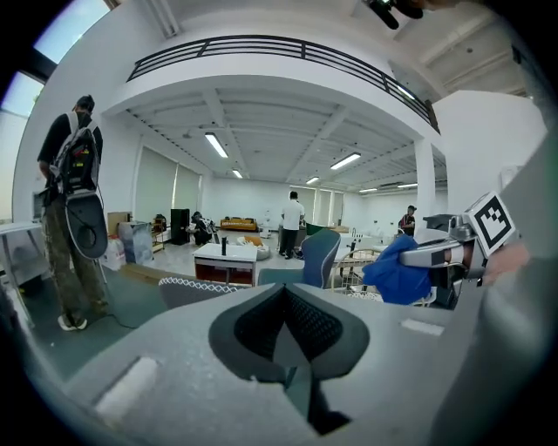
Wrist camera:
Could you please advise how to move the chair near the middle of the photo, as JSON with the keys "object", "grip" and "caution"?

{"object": "chair", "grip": "hold it firmly by the backrest", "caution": "move it slowly and avoid bumping nearby furniture"}

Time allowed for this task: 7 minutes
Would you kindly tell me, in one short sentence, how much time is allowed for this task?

The time allowed for this task is 7 minutes.

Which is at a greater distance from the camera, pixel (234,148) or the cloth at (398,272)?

pixel (234,148)

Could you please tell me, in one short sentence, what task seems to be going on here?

A gripper on the right seems to be handling a piece of blue cloth-like material.

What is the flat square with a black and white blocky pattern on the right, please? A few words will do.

A printed visual tracking marker

